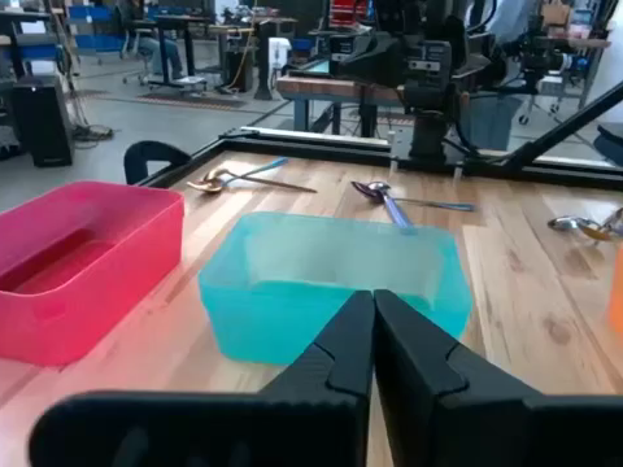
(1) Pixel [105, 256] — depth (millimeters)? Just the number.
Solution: 313
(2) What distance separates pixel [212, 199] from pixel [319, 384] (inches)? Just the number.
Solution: 22
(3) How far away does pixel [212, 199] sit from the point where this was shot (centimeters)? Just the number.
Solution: 59
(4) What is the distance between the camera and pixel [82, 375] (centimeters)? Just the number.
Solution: 30
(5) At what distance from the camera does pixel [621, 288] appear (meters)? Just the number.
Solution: 0.34
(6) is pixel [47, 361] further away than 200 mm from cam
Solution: yes
